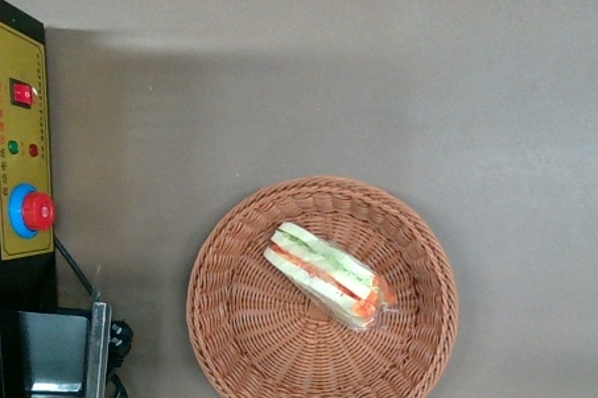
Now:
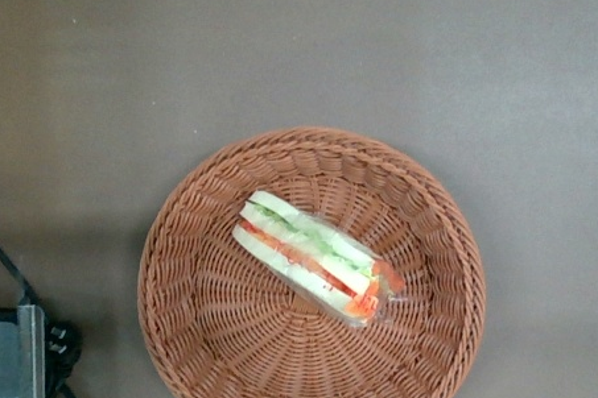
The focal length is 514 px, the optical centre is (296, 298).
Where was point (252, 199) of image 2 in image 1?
[281, 228]
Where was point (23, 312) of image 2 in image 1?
[97, 308]
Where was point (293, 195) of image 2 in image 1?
[312, 227]
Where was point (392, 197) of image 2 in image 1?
[388, 231]
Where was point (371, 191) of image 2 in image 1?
[372, 226]
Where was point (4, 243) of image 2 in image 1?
[77, 255]
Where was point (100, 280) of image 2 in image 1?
[153, 288]
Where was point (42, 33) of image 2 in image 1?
[125, 96]
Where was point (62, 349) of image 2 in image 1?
[119, 343]
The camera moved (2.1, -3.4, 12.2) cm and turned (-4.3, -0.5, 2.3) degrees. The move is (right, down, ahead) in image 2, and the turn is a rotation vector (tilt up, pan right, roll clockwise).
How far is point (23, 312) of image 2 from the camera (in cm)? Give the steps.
Same point in image 1: (97, 308)
Lens distortion: small
With the camera's turn undone = (97, 308) rotated by (4.3, 0.5, -2.3) degrees = (102, 277)
Shift in x = 102 - 23 = 79 px
Pixels from centre = 102 - 296 = -194 px
Depth = (focal length * move right - pixels from centre * move ahead) / shift = (514 * 2.1 - (-194) * 12.2) / 79 = (1079.4 - (-2366.8)) / 79 = 3446.2 / 79 = 43.6 cm
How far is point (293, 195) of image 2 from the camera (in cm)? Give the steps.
Same point in image 1: (312, 227)
Lens distortion: small
With the camera's turn undone = (312, 227) rotated by (4.3, 0.5, -2.3) degrees = (313, 186)
Shift in x = 313 - 293 = 20 px
Pixels from centre = 313 - 296 = 17 px
Depth = (focal length * move right - pixels from centre * move ahead) / shift = (514 * 2.1 - 17 * 12.2) / 20 = (1079.4 - 207.4) / 20 = 872 / 20 = 43.6 cm
